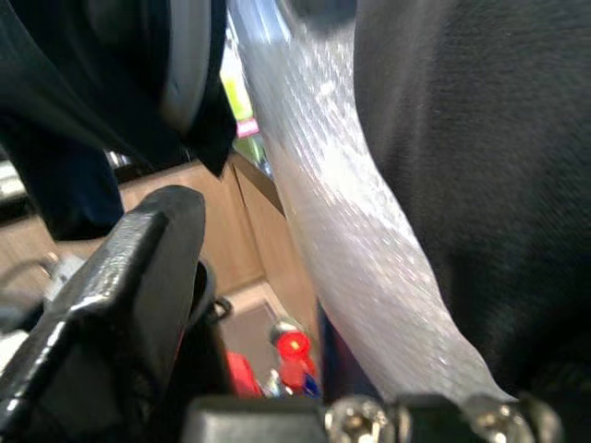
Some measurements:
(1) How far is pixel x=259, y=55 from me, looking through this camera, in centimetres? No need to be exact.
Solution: Roughly 30 cm.
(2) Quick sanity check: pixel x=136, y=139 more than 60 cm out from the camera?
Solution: No.
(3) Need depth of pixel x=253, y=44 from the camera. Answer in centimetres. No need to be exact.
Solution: Roughly 30 cm.
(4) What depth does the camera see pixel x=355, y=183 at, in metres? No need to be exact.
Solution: Roughly 0.19 m.
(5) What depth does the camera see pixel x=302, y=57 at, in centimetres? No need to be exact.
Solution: Roughly 22 cm.
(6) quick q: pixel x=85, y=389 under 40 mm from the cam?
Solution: No.
